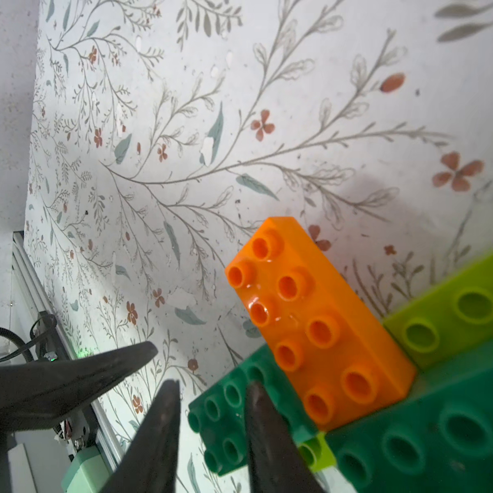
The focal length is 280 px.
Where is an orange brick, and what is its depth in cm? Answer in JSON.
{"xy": [348, 368], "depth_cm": 7.8}
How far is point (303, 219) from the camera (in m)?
0.13
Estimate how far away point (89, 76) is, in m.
0.28
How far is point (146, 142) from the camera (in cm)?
22.0
